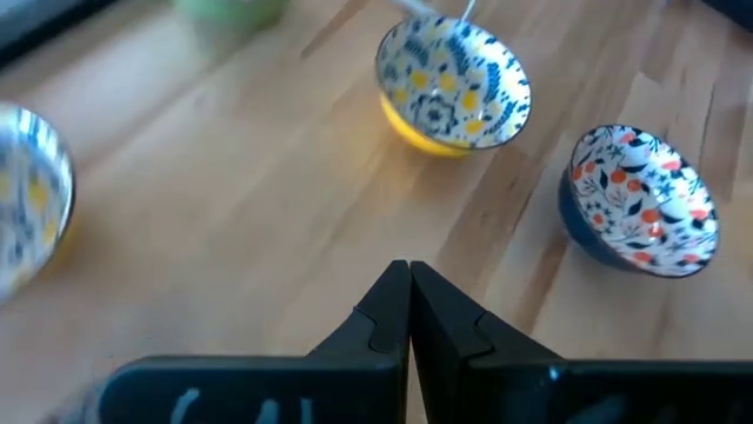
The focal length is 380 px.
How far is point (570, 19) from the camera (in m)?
0.426
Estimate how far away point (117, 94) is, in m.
0.272
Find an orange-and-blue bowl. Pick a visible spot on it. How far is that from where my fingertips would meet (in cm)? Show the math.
Where the fingertips would meet: pixel (414, 282), depth ≈ 11.0 cm
Orange-and-blue bowl: pixel (637, 204), depth ≈ 31.7 cm
Forward = object depth − fingertip depth = 31.7 − 11.0 = 20.7 cm
Right of the fingertips ≈ 20.6 cm
Down from the fingertips ≈ -2.9 cm
Distance = √(forward² + right² + down²) = √(20.7² + 20.6² + (-2.9)²) = 29.3 cm
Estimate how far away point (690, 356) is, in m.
0.293
